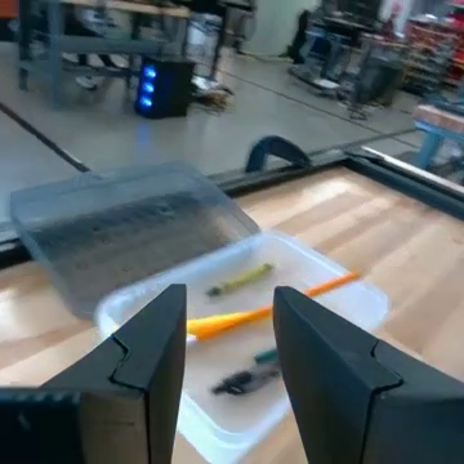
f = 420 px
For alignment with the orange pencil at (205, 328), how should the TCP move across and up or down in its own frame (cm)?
Left by 0.5cm / down by 12.2cm.
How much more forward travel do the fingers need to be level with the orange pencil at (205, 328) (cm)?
Around 18.2cm.
